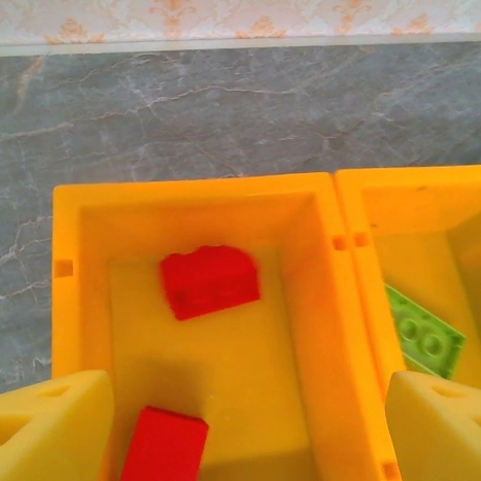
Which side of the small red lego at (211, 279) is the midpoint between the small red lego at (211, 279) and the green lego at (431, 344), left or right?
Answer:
right
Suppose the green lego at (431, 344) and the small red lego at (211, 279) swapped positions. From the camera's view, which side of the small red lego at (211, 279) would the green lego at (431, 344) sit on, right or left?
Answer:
left
